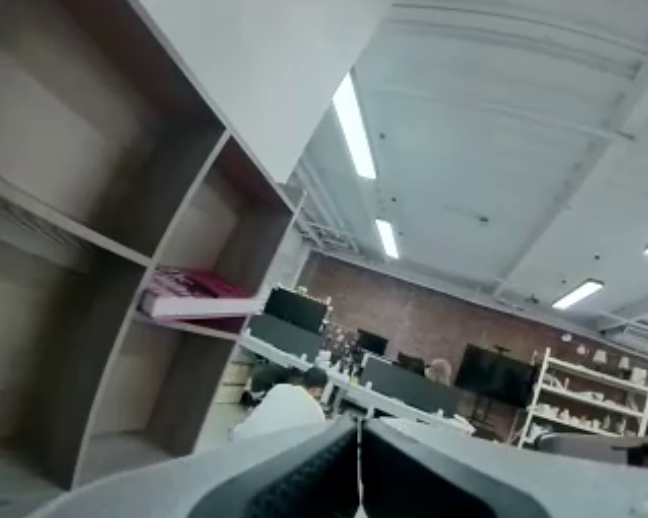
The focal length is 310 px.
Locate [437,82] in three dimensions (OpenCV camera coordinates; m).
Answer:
(0.777, -1.263, 1.909)

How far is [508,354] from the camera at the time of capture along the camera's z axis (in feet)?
13.397

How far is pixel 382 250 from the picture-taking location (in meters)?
4.966

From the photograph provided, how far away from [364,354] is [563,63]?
8.887 feet

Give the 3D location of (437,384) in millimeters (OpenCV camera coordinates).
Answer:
(898, 1013, 2228)

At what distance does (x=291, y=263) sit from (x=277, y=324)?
108.94 inches

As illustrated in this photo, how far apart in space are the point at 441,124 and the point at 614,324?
4264 mm

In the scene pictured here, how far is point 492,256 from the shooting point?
3.892 m

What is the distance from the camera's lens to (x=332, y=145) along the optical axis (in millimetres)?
3145

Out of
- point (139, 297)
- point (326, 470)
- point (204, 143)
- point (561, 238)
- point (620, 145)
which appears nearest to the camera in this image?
point (326, 470)

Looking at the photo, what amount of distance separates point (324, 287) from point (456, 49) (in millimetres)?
4281

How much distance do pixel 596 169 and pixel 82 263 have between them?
267.5 cm

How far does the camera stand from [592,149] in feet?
5.548

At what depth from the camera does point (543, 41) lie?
126.3 cm

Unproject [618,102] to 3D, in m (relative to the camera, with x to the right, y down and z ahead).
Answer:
(1.780, -1.002, 1.279)

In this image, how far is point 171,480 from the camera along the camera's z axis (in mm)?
65

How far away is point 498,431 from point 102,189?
5256 millimetres

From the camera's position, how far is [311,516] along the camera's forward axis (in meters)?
0.076

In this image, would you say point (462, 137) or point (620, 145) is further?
point (462, 137)

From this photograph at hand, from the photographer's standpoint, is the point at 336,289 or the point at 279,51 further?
the point at 336,289

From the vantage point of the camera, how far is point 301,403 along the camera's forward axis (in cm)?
187.0

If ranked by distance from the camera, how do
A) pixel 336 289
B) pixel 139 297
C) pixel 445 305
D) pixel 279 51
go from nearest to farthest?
pixel 139 297
pixel 279 51
pixel 445 305
pixel 336 289

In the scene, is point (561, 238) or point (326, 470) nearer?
point (326, 470)
